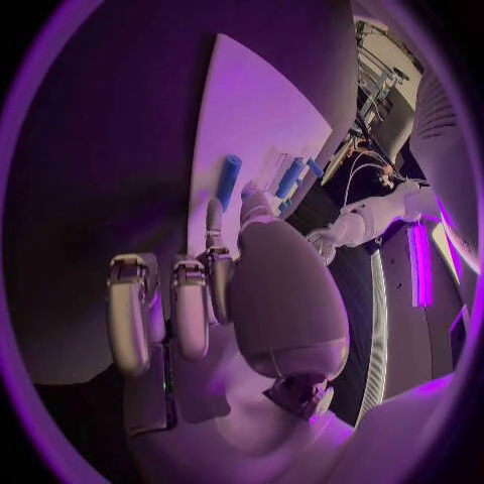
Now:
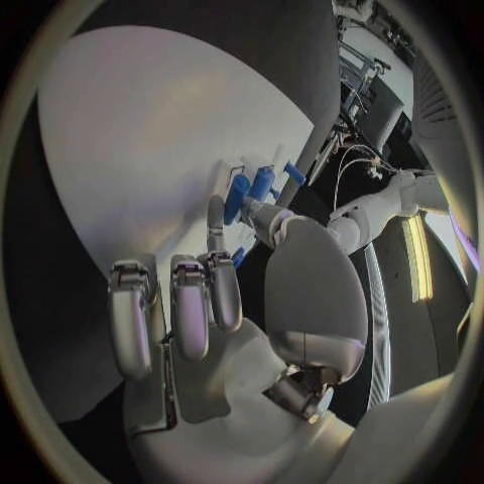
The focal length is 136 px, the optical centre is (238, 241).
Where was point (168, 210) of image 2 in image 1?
[241, 171]
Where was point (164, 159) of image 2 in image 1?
[251, 137]
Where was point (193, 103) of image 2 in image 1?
[272, 108]
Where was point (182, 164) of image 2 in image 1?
[257, 143]
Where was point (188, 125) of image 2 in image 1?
[267, 120]
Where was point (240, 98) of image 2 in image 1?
[293, 108]
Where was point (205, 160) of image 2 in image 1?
[268, 144]
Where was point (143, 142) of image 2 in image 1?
[247, 122]
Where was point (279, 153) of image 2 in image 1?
[307, 148]
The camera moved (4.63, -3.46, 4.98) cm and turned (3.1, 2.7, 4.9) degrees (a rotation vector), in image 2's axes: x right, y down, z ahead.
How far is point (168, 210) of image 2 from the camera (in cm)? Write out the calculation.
Match in image 1: (241, 171)
Lens distortion: too large to triangulate
Depth ≈ 9.7 cm
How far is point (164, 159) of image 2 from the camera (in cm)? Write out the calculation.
Match in image 1: (251, 137)
Lens distortion: too large to triangulate
Depth ≈ 7.1 cm
